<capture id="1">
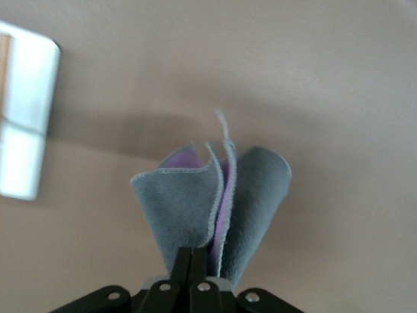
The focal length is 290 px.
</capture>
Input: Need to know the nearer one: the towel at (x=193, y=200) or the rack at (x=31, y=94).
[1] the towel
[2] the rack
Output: [1]
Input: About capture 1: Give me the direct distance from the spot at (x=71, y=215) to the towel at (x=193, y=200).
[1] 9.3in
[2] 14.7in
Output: [2]
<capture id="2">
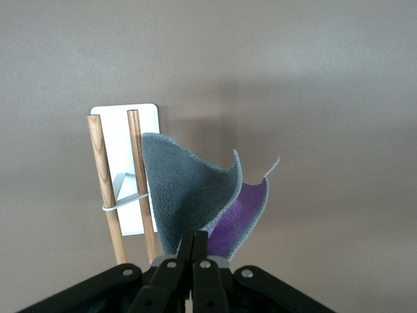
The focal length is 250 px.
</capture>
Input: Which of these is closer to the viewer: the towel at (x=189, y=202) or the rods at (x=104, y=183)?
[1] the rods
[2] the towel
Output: [2]
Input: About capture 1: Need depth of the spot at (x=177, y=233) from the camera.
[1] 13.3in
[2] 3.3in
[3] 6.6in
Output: [3]
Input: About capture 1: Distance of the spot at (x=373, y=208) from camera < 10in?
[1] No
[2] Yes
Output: [1]
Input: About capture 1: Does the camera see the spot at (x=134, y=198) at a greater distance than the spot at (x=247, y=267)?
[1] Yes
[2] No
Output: [2]
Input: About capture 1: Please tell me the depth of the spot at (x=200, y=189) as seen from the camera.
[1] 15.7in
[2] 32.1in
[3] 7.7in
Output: [3]
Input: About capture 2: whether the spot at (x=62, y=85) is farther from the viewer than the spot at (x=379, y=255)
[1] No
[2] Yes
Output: [1]
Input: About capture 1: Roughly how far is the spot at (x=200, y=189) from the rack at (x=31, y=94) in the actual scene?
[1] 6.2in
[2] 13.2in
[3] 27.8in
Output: [2]
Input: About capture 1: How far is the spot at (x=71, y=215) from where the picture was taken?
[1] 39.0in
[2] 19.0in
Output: [2]
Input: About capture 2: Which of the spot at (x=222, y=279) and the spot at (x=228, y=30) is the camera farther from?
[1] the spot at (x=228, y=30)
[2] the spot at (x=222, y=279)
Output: [1]
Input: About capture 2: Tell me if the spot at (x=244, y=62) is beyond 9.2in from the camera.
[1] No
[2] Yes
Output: [2]
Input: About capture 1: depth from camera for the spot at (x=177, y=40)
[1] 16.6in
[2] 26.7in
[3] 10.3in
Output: [1]
